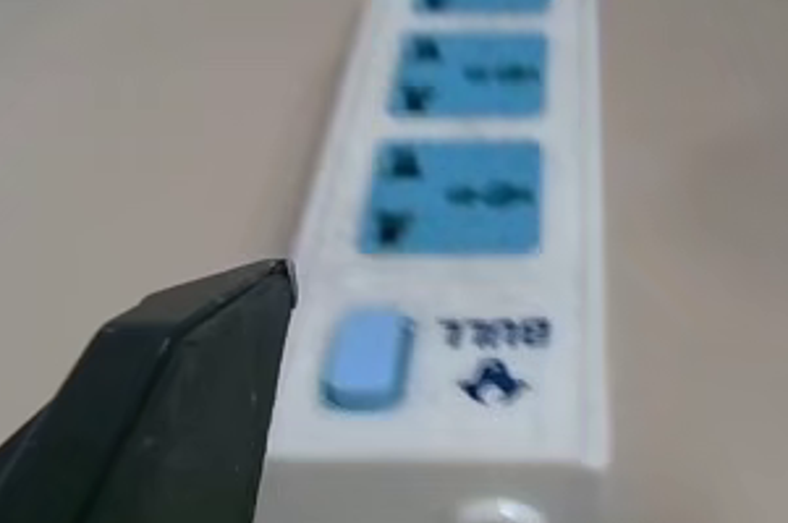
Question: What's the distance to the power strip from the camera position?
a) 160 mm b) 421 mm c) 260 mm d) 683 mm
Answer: a

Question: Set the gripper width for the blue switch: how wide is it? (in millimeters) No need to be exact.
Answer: 13 mm.

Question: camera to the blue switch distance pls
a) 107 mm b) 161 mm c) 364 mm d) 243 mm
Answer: b

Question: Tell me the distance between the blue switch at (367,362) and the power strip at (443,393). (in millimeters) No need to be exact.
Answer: 13 mm.

